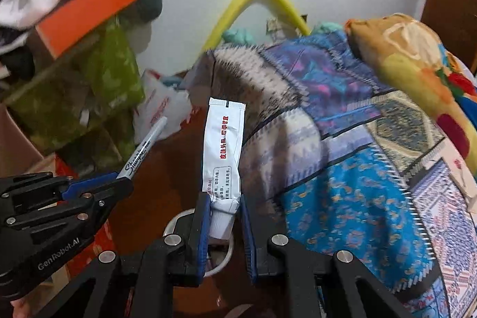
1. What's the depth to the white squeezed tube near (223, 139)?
5.8 in.
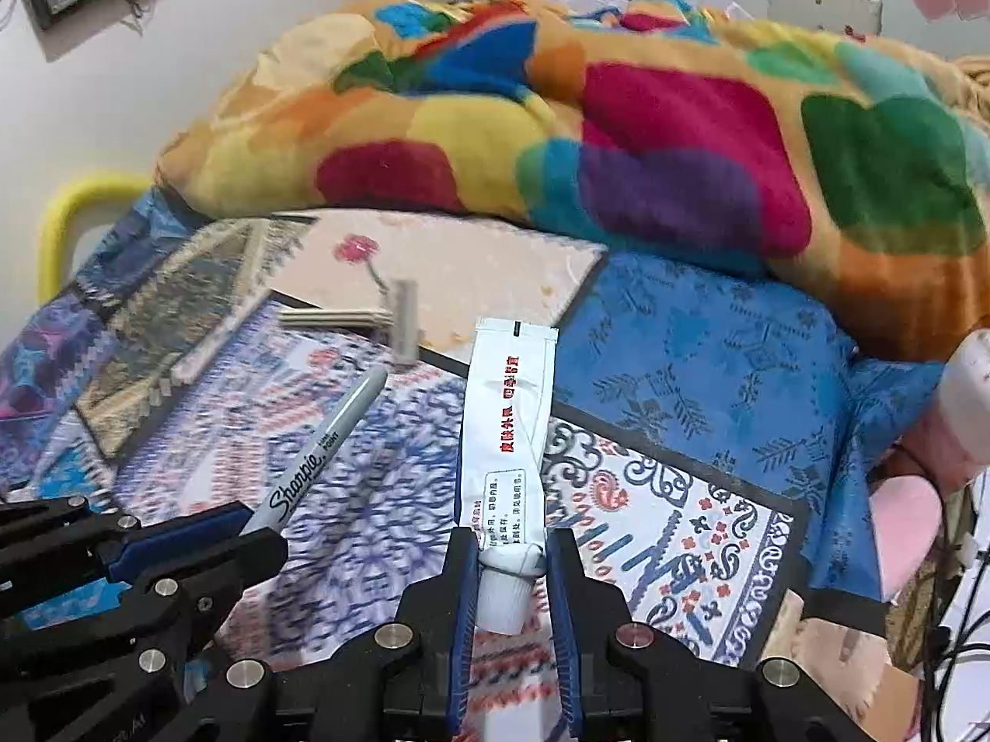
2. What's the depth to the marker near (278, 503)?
5.9 in.
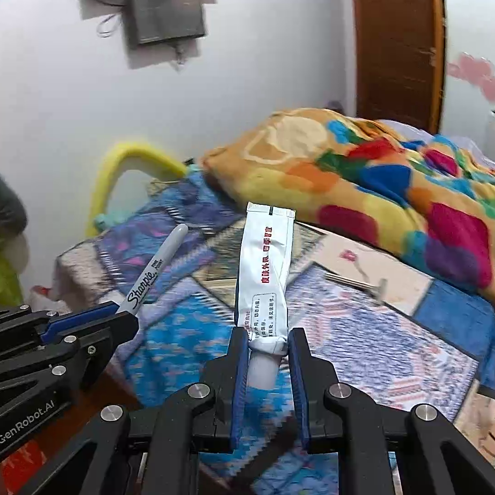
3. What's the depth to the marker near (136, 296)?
6.7 in.
